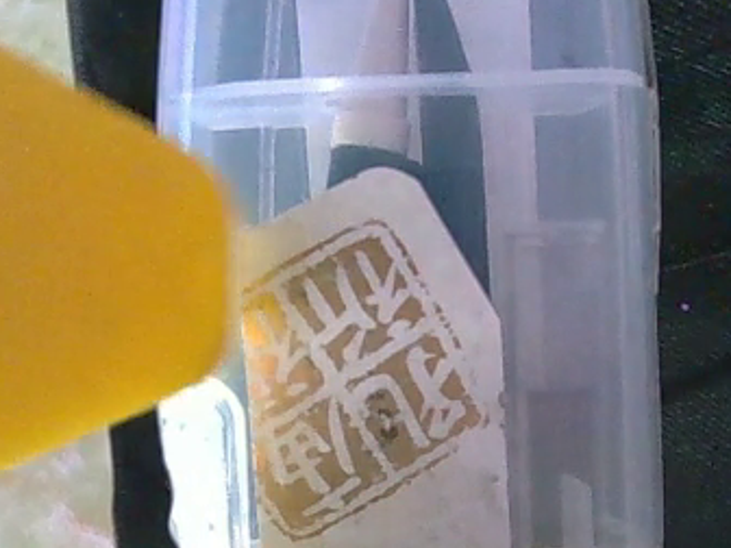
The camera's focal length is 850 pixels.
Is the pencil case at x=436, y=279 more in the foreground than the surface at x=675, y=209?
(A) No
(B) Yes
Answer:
B
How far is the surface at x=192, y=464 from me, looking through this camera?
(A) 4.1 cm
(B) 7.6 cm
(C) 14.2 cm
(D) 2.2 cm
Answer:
B
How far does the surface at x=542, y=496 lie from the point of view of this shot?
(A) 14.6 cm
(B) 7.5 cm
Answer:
B
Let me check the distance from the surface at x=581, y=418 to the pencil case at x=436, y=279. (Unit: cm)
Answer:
1.9 cm
